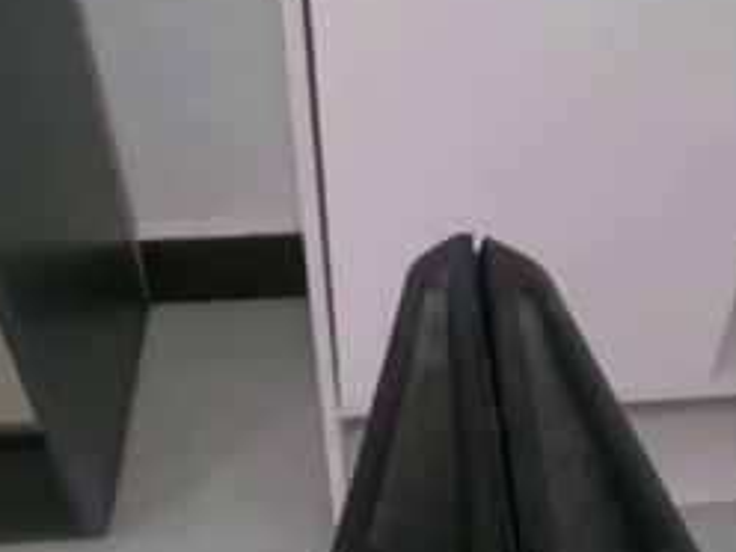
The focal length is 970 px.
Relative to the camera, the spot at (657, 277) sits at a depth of 53 cm.
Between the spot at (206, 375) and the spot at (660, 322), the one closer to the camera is the spot at (660, 322).
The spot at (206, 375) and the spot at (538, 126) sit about 40 cm from each other.
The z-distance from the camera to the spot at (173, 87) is 72 cm.
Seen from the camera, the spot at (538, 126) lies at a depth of 47 cm.
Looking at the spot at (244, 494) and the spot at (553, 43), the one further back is the spot at (244, 494).
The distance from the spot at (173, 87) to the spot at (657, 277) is 38 cm.
